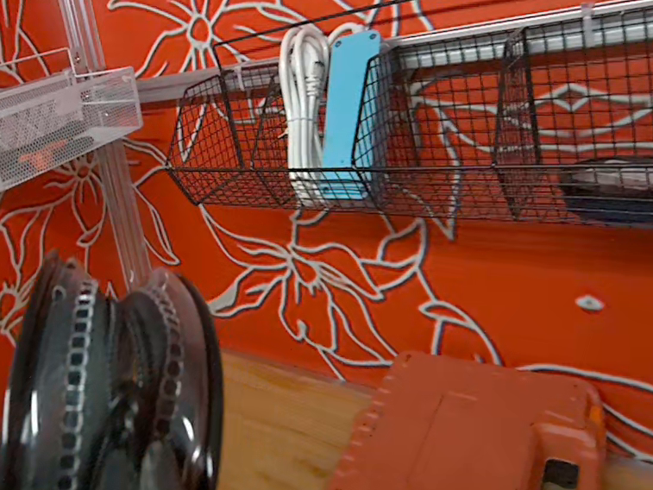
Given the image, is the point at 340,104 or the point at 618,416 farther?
the point at 618,416

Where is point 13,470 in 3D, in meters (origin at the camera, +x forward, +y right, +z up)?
(0.100, -0.056, -0.039)

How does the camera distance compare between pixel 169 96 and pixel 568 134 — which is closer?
pixel 568 134

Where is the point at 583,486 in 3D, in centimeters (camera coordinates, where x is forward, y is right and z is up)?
(61.6, 19.9, -18.2)

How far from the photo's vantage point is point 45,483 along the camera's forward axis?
0.334 ft

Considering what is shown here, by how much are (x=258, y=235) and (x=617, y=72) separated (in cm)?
44.8

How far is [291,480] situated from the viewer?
0.684 m

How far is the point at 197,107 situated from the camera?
78.6cm

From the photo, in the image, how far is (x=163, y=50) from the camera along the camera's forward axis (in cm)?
78.3

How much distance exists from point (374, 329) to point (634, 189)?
379mm

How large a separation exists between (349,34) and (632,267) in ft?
1.080

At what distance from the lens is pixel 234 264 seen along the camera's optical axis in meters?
0.890

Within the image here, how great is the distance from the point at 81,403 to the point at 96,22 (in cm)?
84.8

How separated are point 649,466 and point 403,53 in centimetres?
43.2

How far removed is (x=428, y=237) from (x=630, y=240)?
178 millimetres

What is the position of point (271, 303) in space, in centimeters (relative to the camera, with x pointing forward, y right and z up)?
(88.3, -8.6, -7.7)

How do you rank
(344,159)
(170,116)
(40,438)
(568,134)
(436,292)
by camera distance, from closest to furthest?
(40,438)
(344,159)
(568,134)
(436,292)
(170,116)

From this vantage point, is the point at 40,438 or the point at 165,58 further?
the point at 165,58

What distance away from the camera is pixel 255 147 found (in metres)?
0.749

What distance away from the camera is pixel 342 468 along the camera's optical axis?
0.612 meters

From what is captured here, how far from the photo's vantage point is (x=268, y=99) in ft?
2.394

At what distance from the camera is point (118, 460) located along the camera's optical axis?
3.50 inches

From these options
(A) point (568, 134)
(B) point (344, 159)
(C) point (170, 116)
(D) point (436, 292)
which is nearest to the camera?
(B) point (344, 159)
